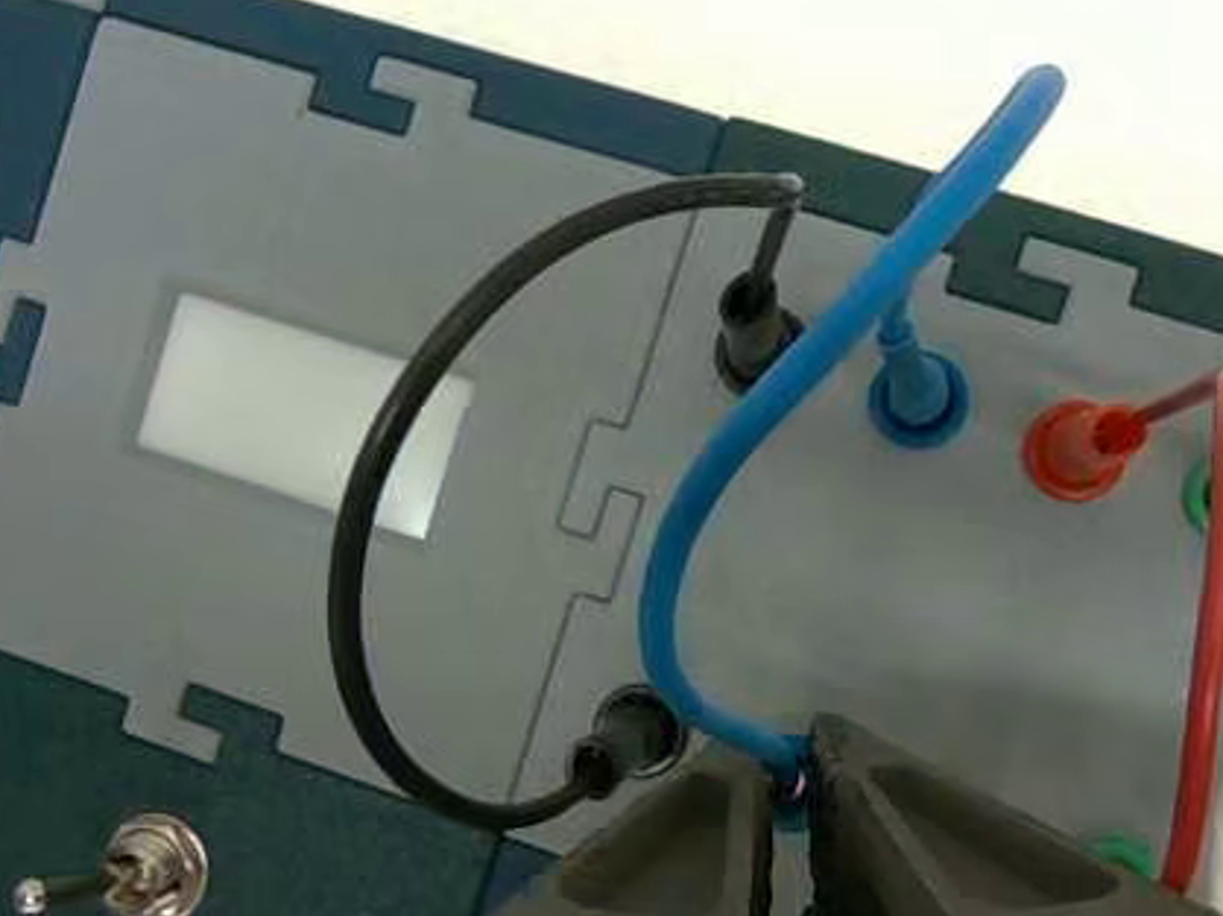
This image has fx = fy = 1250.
Not the length, the width: how wide is the red plug at (1084,443)?
Answer: 1.4 centimetres
Camera-to-red plug at (1084,443) range?
Answer: 16.6 centimetres
